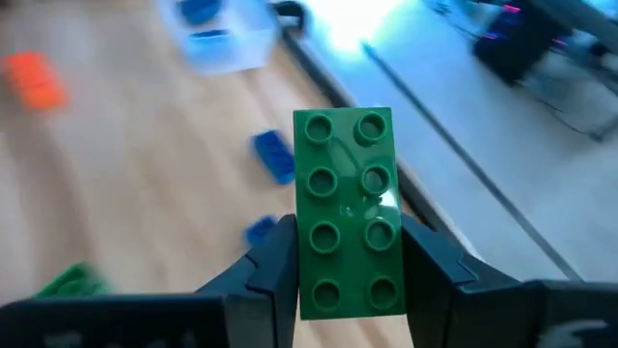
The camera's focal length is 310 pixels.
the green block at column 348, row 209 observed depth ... 94 mm.
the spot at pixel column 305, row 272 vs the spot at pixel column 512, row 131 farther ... The spot at pixel column 512, row 131.
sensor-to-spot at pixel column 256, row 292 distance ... 60 mm.
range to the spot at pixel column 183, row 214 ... 316 mm.
